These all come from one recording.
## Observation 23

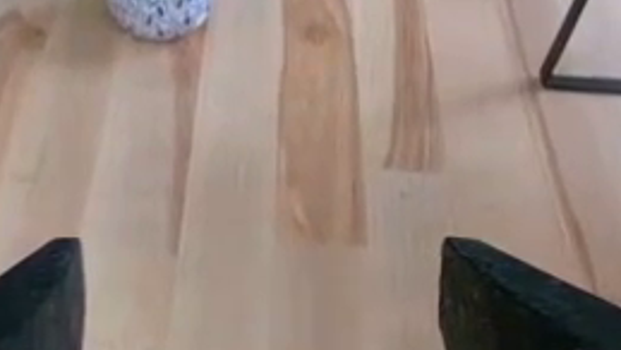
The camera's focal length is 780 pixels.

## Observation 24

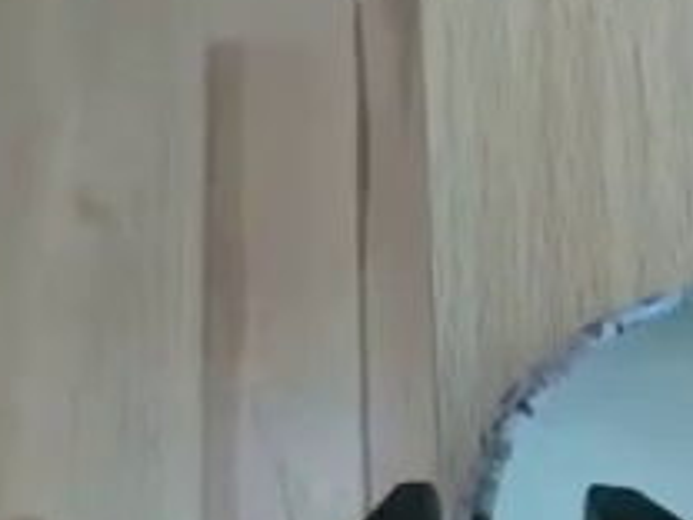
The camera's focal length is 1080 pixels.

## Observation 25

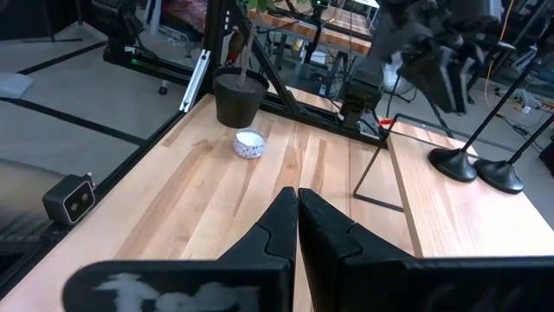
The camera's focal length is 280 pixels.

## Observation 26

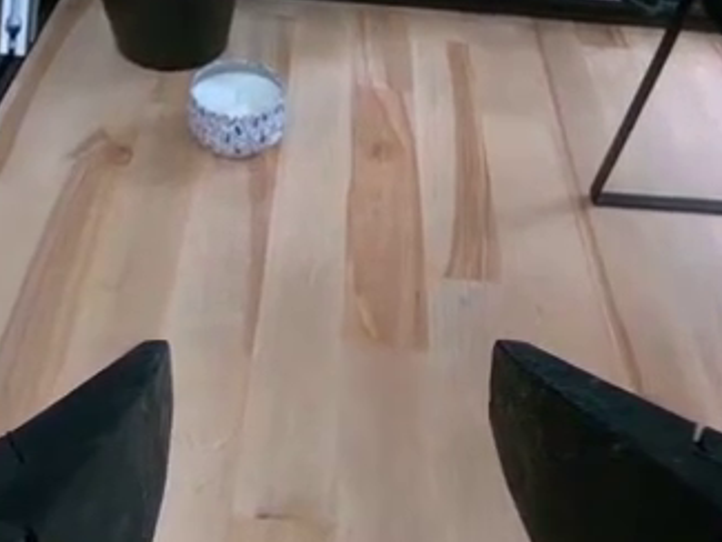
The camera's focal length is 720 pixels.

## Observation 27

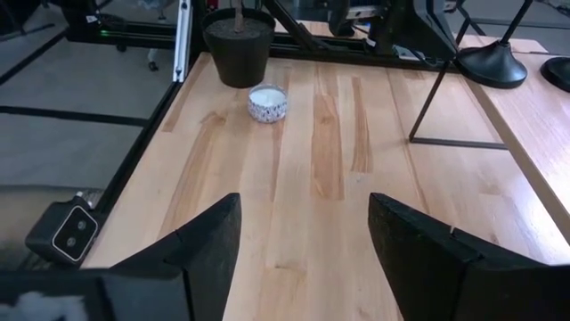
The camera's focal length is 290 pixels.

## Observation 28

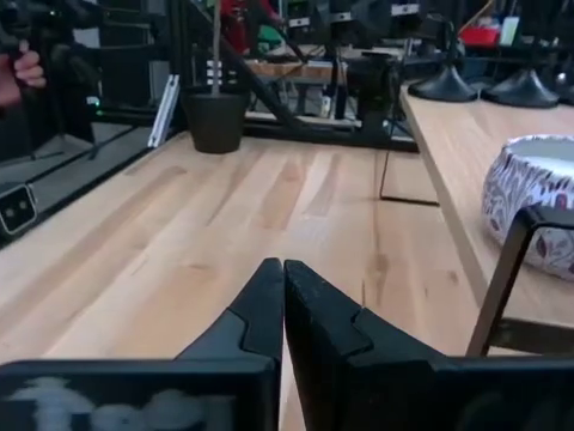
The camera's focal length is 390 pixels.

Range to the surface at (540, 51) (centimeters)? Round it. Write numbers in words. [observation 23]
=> forty-eight centimetres
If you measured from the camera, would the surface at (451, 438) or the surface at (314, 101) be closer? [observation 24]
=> the surface at (451, 438)
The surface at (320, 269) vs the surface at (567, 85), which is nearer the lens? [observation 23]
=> the surface at (320, 269)
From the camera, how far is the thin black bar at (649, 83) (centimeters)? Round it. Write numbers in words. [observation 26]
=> thirty-nine centimetres
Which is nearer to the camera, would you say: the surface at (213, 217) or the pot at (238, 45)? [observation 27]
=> the surface at (213, 217)
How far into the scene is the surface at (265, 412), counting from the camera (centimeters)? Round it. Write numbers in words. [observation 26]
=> thirty-three centimetres
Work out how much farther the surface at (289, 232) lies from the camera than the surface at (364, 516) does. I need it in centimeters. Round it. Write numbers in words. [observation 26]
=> ten centimetres
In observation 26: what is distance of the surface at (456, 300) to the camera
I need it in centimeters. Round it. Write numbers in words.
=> thirty-nine centimetres
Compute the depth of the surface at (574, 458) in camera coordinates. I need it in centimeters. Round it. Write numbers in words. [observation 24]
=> twelve centimetres
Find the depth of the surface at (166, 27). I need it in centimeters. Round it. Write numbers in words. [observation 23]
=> forty-three centimetres
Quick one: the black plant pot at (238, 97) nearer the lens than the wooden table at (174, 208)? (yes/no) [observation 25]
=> no
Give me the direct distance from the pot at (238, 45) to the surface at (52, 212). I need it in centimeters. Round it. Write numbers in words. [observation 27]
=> thirty-one centimetres
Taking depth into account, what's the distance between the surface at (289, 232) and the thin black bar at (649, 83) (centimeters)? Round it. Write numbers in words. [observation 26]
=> twenty centimetres
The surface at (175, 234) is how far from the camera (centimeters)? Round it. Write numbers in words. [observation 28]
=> forty-three centimetres
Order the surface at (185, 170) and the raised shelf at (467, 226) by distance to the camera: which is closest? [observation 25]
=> the raised shelf at (467, 226)
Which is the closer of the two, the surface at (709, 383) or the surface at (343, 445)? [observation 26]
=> the surface at (343, 445)
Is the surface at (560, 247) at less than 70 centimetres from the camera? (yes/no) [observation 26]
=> yes
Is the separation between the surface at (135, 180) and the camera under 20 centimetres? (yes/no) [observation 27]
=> no
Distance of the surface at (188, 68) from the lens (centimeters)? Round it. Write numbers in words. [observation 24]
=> thirty-three centimetres
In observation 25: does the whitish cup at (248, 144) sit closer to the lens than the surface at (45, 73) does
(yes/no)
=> yes
